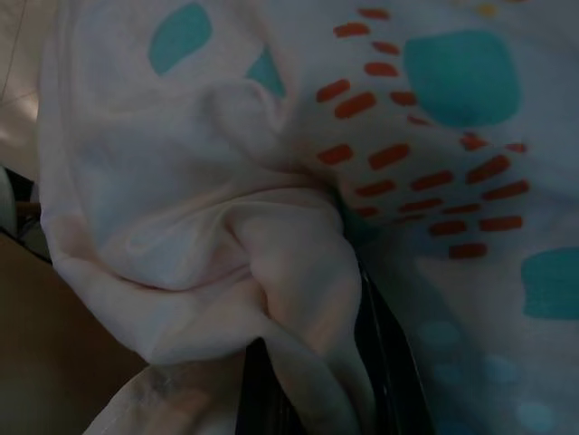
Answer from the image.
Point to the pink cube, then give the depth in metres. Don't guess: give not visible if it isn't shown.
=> not visible
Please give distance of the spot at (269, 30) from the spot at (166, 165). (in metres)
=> approx. 0.035 metres
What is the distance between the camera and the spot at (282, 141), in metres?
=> approx. 0.071 metres
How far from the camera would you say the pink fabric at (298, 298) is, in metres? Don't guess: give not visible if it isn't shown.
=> approx. 0.062 metres
